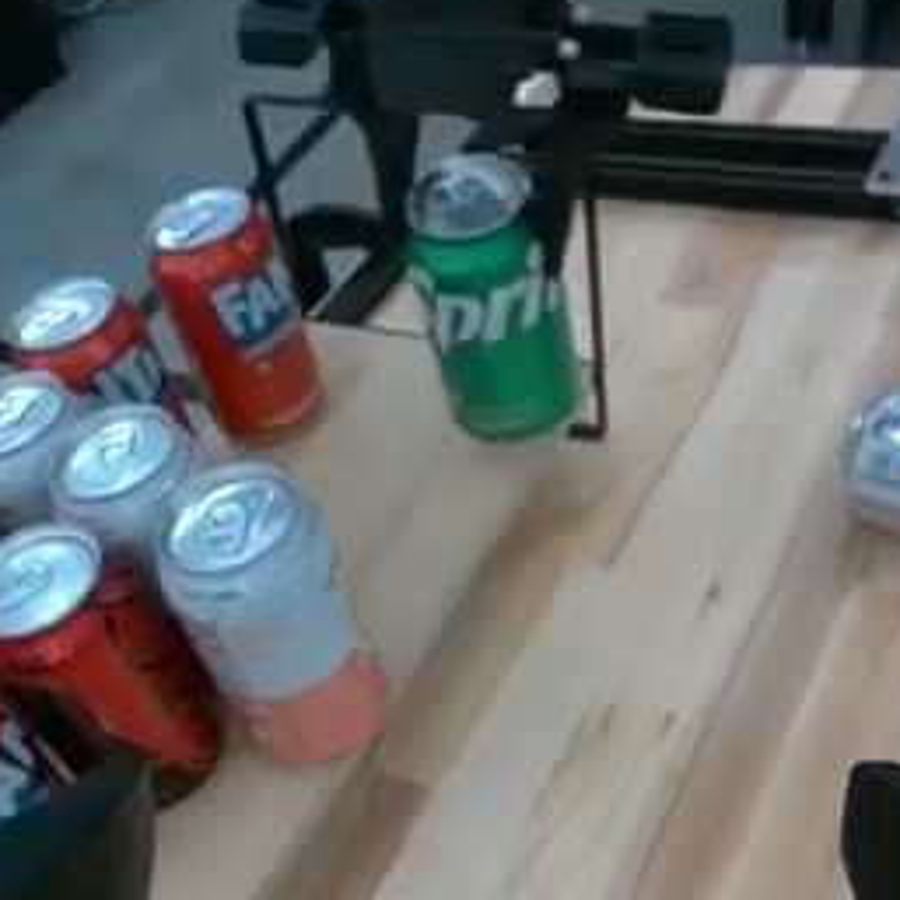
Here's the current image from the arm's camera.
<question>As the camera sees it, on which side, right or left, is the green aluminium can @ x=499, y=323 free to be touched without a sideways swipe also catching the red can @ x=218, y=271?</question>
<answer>right</answer>
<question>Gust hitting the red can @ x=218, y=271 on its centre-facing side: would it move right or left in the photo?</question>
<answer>left</answer>
